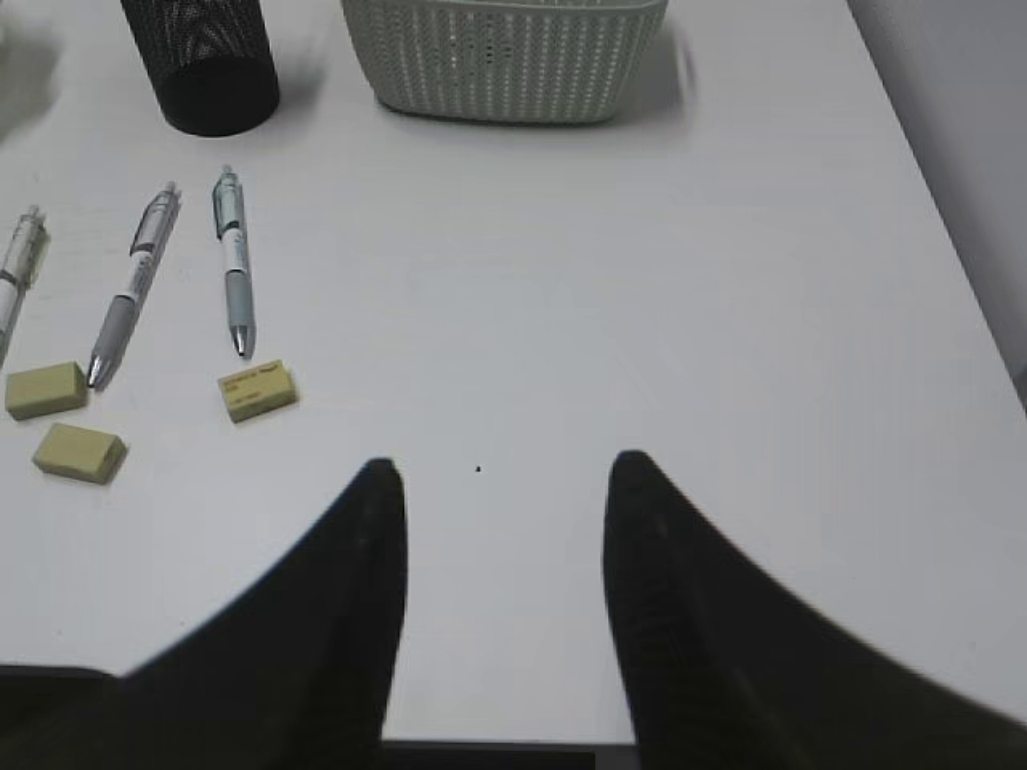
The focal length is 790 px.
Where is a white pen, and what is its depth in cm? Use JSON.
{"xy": [23, 252], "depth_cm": 43.1}
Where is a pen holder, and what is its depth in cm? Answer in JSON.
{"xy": [204, 48], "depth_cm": 45.7}
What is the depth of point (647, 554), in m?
0.095
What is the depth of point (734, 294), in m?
0.440
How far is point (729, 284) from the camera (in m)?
0.444
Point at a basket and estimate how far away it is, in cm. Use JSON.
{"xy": [472, 60], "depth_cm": 47.1}
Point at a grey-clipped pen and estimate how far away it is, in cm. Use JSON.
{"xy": [230, 217], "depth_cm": 45.2}
